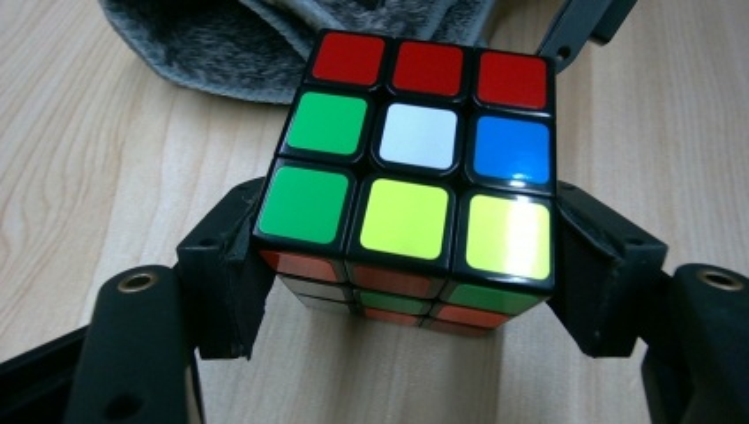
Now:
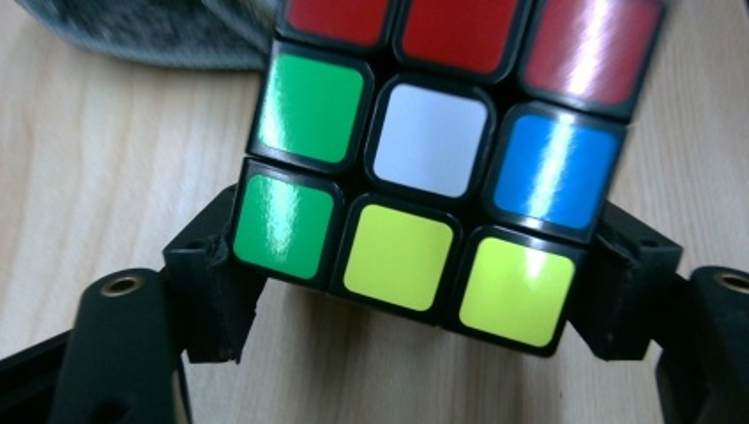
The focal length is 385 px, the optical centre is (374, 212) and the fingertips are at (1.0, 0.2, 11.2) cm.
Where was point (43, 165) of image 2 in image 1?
[127, 186]
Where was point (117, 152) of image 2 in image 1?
[191, 178]
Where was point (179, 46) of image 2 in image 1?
[263, 84]
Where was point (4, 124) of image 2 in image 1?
[99, 148]
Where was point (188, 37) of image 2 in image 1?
[270, 77]
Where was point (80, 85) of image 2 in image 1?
[165, 117]
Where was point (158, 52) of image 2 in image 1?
[244, 88]
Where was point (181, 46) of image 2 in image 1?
[264, 84]
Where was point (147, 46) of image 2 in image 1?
[235, 83]
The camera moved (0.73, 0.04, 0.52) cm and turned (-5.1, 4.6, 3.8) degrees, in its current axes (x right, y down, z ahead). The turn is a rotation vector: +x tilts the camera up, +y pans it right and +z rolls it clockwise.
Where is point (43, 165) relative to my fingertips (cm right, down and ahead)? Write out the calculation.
Match in image 1: (127, 186)
Lens distortion: small
With the camera's turn undone = (127, 186) rotated by (5.1, -4.6, -3.8) degrees = (76, 167)
Parallax in x = 76 - 43 = 33 px
Pixels from centre = 76 - 374 = -298 px
Depth = (focal length · move right - pixels from centre · move ahead) / parallax = (385 · 0.73 - (-298) · 0.52) / 33 = (281.05 - (-154.96)) / 33 = 436.01 / 33 = 13.2 cm
Right of the camera ≈ -11.5 cm
Down from the camera ≈ -1.6 cm
Offset = (right, down, depth) - fingertips = (-11.5, -1.6, 13.2) - (1.0, 0.2, 11.2) = (-12.5, -1.8, 2.0) cm
Between the fingers? no
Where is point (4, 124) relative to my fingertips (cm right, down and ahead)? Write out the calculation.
Match in image 1: (99, 148)
Lens distortion: small
With the camera's turn undone = (99, 148) rotated by (5.1, -4.6, -3.8) degrees = (39, 128)
Parallax in x = 39 - 4 = 35 px
Pixels from centre = 39 - 374 = -335 px
Depth = (focal length · move right - pixels from centre · move ahead) / parallax = (385 · 0.73 - (-335) · 0.52) / 35 = (281.05 - (-174.2)) / 35 = 455.25 / 35 = 13.0 cm
Right of the camera = (x - centre x) · depth / focal length = (4 - 374) · 13.0 / 385 = -12.5 cm
Down from the camera = (y - centre y) · depth / focal length = (124 - 212) · 13.0 / 385 = -3.0 cm
Offset = (right, down, depth) - fingertips = (-12.5, -3.0, 13.0) - (1.0, 0.2, 11.2) = (-13.5, -3.2, 1.8) cm
Between the fingers? no
